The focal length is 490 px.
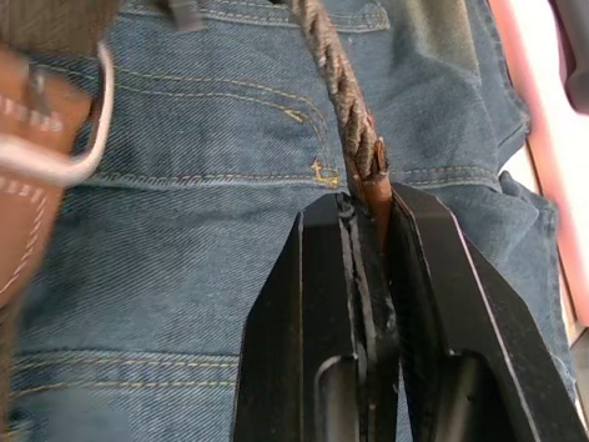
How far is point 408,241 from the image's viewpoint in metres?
0.07

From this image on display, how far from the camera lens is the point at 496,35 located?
399 mm

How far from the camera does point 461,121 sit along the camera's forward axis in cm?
28.8

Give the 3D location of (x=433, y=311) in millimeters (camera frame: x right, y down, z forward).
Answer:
(18, 11, 62)

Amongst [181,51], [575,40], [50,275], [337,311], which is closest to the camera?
[337,311]

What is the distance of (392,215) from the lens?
0.269 feet

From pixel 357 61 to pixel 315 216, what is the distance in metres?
0.22

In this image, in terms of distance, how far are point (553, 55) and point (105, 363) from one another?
429 millimetres

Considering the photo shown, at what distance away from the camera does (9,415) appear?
141 millimetres

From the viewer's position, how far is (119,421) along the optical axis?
6.24 inches

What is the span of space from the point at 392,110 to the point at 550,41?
233mm

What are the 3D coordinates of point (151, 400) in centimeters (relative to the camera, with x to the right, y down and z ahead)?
(-4.6, 5.8, 16.7)

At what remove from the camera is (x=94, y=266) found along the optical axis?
16.2cm

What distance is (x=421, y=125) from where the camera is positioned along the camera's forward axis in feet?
0.94

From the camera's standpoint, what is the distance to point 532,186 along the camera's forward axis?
416 mm

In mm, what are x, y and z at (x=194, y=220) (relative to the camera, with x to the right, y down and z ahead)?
(-37, -1, 187)

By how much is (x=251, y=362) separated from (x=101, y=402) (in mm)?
113

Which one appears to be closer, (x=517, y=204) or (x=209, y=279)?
(x=209, y=279)

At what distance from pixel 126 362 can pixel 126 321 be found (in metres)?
0.01

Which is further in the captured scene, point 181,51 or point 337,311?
point 181,51

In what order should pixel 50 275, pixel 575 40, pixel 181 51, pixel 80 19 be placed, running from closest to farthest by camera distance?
pixel 80 19
pixel 50 275
pixel 181 51
pixel 575 40

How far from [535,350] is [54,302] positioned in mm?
138

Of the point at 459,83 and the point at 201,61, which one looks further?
the point at 459,83
